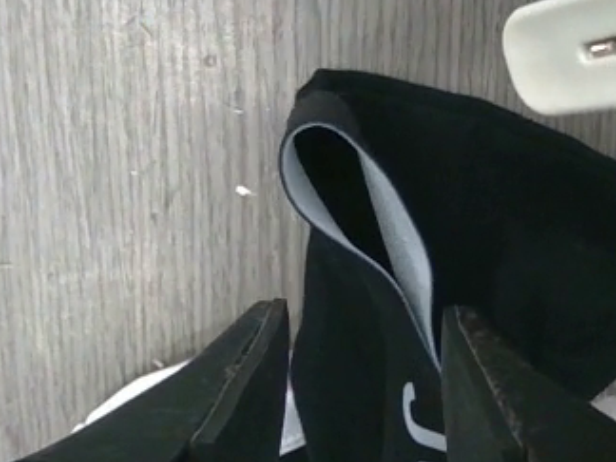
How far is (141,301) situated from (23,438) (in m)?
0.048

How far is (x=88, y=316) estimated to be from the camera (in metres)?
0.207

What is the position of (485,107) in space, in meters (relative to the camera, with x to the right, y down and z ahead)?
(0.039, -0.027, 0.177)

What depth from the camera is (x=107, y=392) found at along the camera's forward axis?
0.696ft

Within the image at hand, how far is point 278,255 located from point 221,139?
3.1 cm

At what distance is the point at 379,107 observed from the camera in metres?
0.175

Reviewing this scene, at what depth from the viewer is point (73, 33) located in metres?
0.191

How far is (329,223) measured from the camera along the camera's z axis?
0.565 ft

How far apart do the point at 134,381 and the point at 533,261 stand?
10.3 cm

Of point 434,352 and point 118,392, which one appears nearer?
point 434,352

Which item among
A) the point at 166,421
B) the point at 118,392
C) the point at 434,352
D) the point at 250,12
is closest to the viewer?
the point at 166,421

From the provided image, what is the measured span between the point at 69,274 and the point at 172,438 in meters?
0.127

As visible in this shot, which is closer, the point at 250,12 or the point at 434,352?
the point at 434,352

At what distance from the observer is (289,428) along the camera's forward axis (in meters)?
0.187

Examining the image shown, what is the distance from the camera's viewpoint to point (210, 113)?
0.194m

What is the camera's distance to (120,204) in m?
0.200

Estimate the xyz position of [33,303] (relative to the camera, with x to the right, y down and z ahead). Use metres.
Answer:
(-0.066, 0.018, 0.207)

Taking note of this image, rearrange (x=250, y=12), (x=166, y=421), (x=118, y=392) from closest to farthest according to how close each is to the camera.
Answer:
(x=166, y=421), (x=250, y=12), (x=118, y=392)

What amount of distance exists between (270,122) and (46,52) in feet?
0.175

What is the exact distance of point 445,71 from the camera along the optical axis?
19.0cm

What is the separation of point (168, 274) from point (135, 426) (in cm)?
11.5

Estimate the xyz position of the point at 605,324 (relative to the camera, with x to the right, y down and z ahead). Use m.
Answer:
(0.068, 0.021, 0.182)
